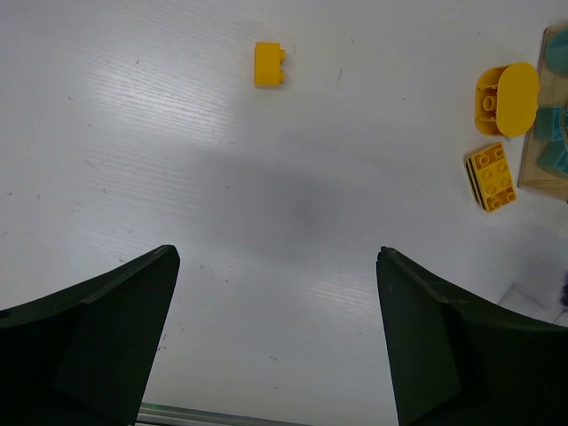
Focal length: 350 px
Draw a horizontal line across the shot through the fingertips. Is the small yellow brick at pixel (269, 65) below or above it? above
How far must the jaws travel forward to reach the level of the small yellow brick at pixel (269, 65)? 0.184m
